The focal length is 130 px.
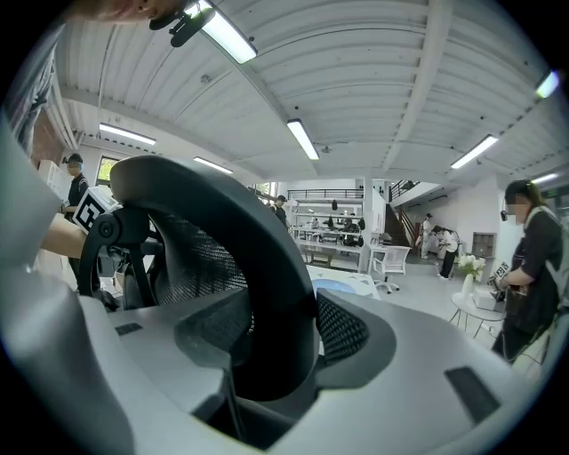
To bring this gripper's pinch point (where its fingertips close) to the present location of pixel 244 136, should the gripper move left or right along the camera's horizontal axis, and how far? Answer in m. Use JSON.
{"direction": "left", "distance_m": 0.841}

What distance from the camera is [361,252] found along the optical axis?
312.1 cm

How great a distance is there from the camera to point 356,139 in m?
2.262

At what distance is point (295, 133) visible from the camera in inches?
72.40

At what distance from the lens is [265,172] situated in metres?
4.587

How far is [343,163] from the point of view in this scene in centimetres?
336.4

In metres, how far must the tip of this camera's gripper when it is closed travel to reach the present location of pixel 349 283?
0.843

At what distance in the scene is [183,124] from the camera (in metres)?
1.900

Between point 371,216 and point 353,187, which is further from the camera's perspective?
point 353,187

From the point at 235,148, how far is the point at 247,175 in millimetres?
1587

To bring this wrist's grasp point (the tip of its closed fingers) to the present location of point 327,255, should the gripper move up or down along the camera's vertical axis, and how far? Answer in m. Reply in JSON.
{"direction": "down", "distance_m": 0.577}

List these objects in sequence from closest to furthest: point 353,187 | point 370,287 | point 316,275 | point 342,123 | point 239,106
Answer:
point 370,287 → point 316,275 → point 239,106 → point 342,123 → point 353,187

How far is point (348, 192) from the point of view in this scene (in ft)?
16.058

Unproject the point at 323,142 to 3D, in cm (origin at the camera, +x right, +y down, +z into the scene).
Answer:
(82.2, -174.4, 255.1)

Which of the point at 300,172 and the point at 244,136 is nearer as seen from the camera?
the point at 244,136

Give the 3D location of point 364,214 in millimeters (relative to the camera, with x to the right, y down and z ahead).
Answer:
(2171, -265, 3355)

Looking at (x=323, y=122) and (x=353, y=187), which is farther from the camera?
(x=353, y=187)

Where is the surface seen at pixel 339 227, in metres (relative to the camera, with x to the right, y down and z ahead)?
(1.424, 0.095, 3.358)

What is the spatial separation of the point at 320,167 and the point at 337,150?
1056 millimetres

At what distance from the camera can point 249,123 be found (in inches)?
82.06

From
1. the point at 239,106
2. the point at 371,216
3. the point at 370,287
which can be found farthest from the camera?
the point at 371,216

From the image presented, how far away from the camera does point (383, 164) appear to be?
2878mm

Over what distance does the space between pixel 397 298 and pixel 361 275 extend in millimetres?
1892

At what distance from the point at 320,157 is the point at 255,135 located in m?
1.719

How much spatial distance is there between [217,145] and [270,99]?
206.9 cm

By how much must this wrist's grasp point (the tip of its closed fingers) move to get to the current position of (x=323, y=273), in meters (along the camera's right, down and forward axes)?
(0.294, 0.312, 0.841)

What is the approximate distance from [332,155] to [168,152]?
14.935 feet
